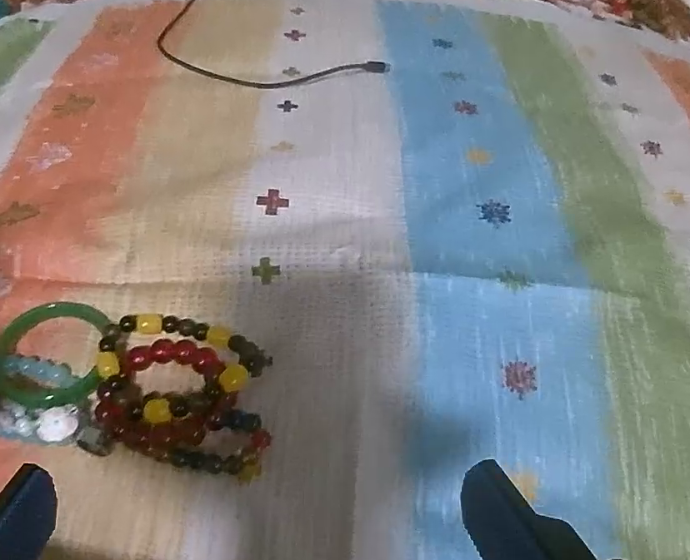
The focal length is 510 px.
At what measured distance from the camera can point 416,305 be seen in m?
0.273

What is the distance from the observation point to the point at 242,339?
0.256 meters

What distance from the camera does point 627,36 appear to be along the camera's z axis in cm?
53.7

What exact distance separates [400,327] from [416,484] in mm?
82

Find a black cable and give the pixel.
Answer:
(378, 68)

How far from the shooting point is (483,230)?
0.313 meters

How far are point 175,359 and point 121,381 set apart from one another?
31 mm

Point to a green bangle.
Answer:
(48, 354)

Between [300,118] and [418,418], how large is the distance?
24.2 centimetres

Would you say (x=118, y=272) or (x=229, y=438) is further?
(x=118, y=272)

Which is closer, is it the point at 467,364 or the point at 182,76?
the point at 467,364

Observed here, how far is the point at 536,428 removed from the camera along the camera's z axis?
242 millimetres

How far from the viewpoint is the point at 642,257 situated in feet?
1.029

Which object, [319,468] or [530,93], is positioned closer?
[319,468]

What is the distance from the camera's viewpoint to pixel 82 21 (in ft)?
1.608

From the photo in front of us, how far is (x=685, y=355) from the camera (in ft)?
0.893

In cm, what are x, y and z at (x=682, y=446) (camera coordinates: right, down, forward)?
(20.0, 8.7, 23.8)

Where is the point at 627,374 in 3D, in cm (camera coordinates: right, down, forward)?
(16.6, 5.0, 26.2)

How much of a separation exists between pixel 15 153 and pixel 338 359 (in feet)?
1.046

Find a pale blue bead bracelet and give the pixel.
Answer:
(23, 417)
